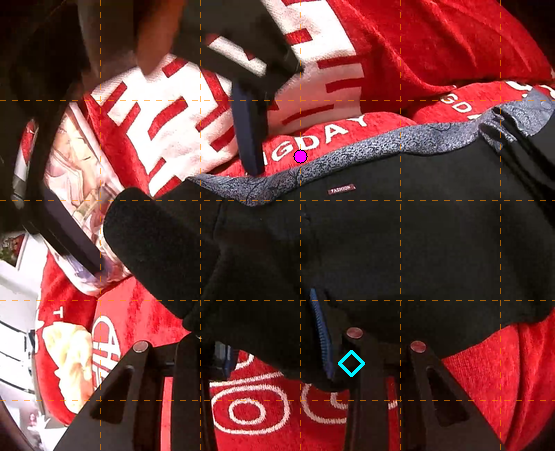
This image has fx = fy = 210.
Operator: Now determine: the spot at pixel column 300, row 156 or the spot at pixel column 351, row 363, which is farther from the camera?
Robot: The spot at pixel column 300, row 156
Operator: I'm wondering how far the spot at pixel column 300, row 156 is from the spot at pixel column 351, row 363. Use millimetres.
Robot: 223 millimetres
